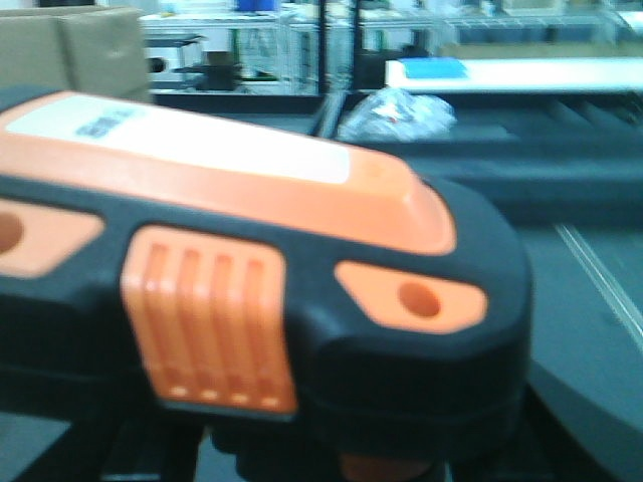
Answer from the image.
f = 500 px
Q1. Depth estimate for the spot at pixel [129, 360], please.
A1. 66mm

Q2. Depth estimate for the spot at pixel [158, 162], please.
A2. 81mm

Q3. Depth estimate for the spot at pixel [493, 267], please.
A3. 71mm

